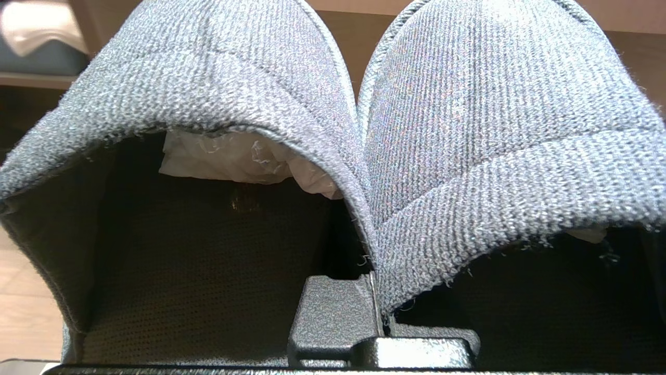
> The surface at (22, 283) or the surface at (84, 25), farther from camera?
The surface at (22, 283).
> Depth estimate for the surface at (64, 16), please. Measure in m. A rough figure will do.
0.69 metres.
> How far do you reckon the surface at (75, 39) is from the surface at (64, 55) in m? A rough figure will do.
0.04 metres.
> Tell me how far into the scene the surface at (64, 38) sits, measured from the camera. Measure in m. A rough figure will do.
0.70 metres.
